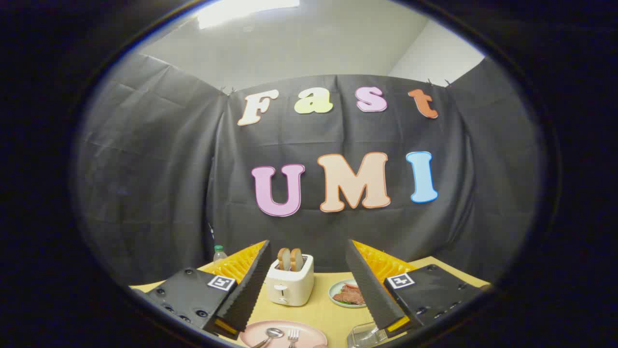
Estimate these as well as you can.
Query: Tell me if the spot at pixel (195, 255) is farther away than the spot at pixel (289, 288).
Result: Yes
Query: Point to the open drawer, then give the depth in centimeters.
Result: I can't spot any open drawer.
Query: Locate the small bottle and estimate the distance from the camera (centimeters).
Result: (219, 252), 40.1 centimetres
